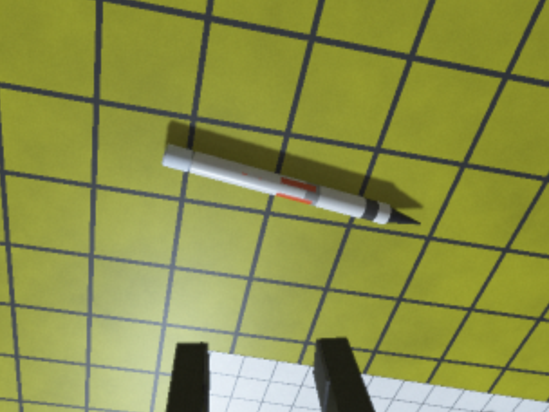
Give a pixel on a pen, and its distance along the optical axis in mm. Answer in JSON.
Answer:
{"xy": [282, 187], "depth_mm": 216}

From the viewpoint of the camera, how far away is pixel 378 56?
19.7 cm

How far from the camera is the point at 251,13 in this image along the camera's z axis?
0.183m

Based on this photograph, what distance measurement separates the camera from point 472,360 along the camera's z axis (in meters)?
0.308

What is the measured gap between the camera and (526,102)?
0.215 meters

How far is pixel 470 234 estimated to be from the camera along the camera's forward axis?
253 millimetres

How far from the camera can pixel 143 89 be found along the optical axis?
19.5 cm

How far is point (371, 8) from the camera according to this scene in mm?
186
